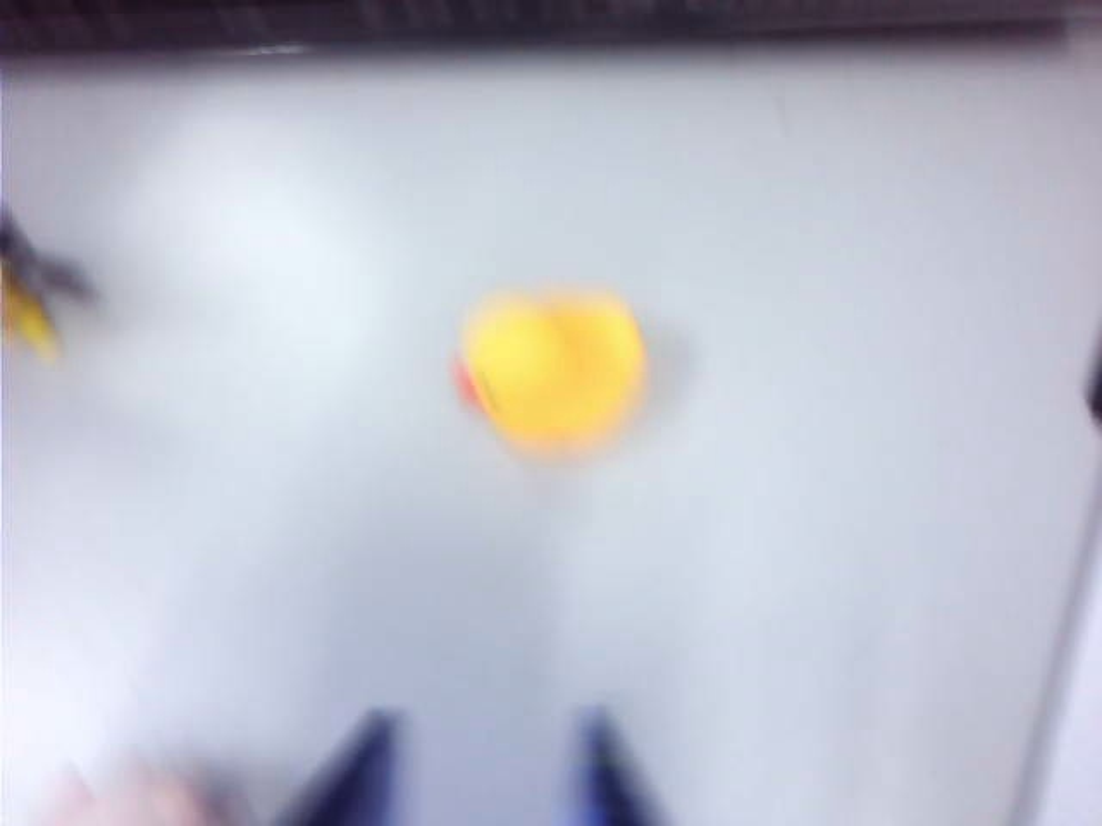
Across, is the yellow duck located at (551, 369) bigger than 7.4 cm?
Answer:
no
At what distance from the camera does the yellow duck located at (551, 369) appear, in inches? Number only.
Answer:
8
